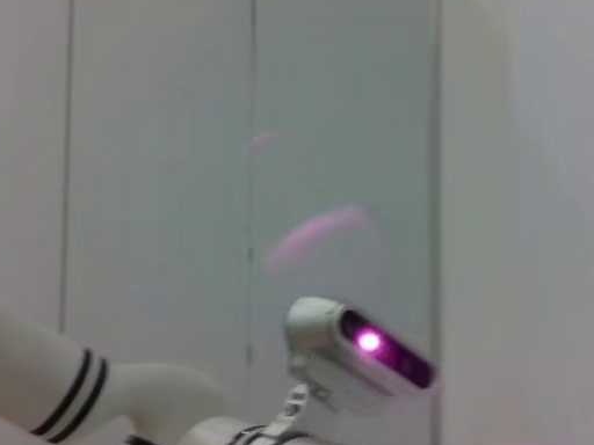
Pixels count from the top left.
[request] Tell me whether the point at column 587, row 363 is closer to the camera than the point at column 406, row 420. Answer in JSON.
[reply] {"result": true}
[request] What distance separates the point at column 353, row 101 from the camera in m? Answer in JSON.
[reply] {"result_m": 1.39}
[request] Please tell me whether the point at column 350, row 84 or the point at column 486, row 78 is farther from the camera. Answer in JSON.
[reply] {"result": "point at column 350, row 84"}
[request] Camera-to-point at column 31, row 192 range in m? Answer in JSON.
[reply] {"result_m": 1.37}
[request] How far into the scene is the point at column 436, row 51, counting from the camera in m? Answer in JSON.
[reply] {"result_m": 1.39}
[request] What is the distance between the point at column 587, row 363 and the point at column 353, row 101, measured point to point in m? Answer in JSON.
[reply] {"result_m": 0.75}
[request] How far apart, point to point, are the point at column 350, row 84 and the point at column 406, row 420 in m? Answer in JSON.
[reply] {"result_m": 0.66}
